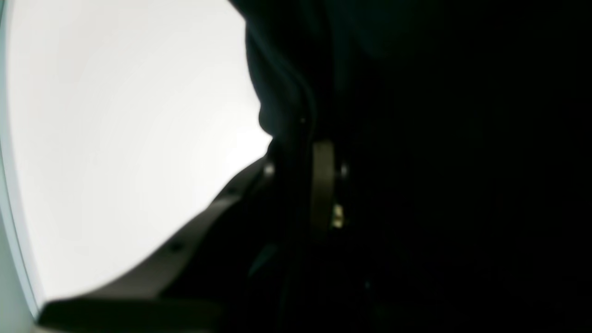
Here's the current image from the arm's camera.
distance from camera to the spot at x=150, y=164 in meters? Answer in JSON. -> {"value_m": 0.173}
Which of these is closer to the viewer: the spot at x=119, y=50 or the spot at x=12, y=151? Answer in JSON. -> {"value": "spot at x=119, y=50"}
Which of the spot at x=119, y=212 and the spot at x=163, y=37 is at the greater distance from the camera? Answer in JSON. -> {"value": "spot at x=119, y=212"}
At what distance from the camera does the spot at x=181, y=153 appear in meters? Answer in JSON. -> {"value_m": 0.157}
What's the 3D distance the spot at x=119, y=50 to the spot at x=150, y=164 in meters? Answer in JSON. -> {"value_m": 0.075}
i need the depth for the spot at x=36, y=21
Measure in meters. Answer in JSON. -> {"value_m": 0.192}
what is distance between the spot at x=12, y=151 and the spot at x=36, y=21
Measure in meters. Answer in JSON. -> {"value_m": 0.189}
